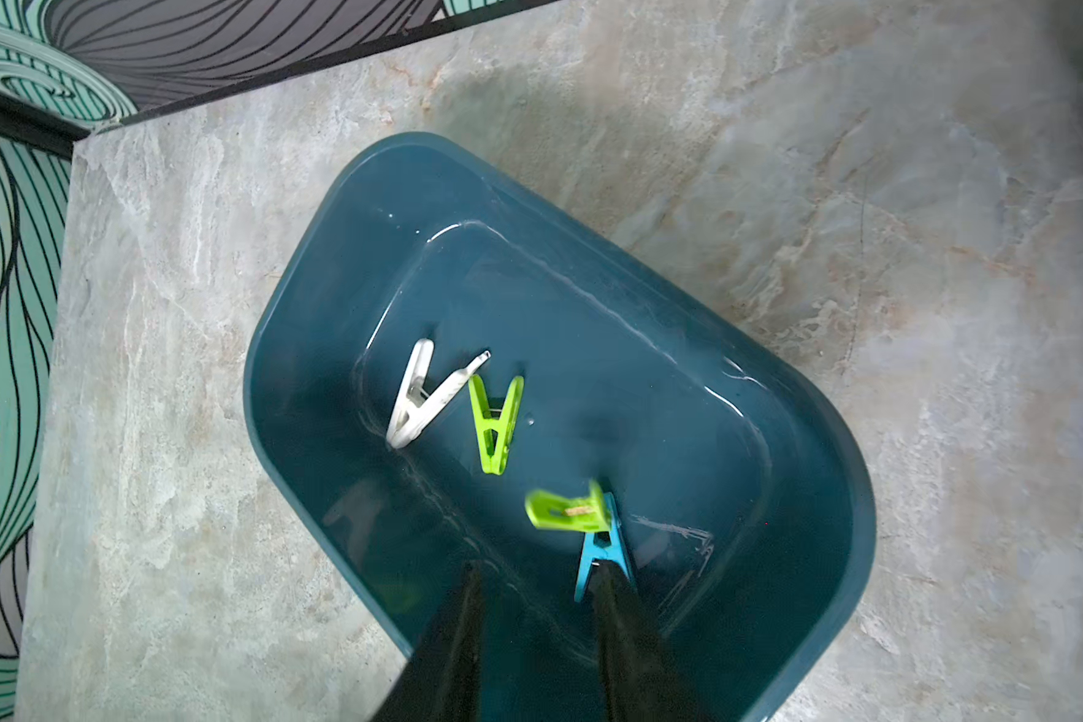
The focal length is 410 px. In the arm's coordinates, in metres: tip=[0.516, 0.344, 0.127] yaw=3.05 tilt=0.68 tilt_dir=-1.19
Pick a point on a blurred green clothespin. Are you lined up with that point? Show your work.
Blurred green clothespin: at (562, 511)
Spot straight below the gripper: (606, 495)
Error right in the picture ≈ -0.021 m
Error up in the picture ≈ -0.009 m
Picture right, in the arm's axes = (cos(yaw), sin(yaw)) = (cos(3.05), sin(3.05)) = (-0.996, 0.091)
Picture up, in the arm's axes = (-sin(yaw), cos(yaw)) = (-0.091, -0.996)
Move = error right * picture right + error up * picture up = -0.021 * (-0.996, 0.091) + (-0.009) * (-0.091, -0.996) = (0.022, 0.007) m
New position = tip + move = (0.516, 0.344) + (0.022, 0.007) = (0.538, 0.351) m
Length of the move = sqrt(0.022^2 + 0.007^2) = 0.023 m
Lined up (within 0.02 m)? 0.023 >= 0.02, so no
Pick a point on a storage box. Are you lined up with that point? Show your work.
Storage box: at (325, 273)
Spot straight below the gripper: (606, 495)
Error right in the picture ≈ -0.143 m
Error up in the picture ≈ 0.105 m
Picture right, in the arm's axes = (cos(yaw), sin(yaw)) = (cos(3.05), sin(3.05)) = (-0.996, 0.091)
Picture up, in the arm's axes = (-sin(yaw), cos(yaw)) = (-0.091, -0.996)
Move = error right * picture right + error up * picture up = -0.143 * (-0.996, 0.091) + 0.105 * (-0.091, -0.996) = (0.133, -0.118) m
New position = tip + move = (0.516, 0.344) + (0.133, -0.118) = (0.649, 0.226) m
Length of the move = sqrt(0.133^2 + (-0.118)^2) = 0.178 m
Lined up (within 0.02 m)? 0.178 >= 0.02, so no
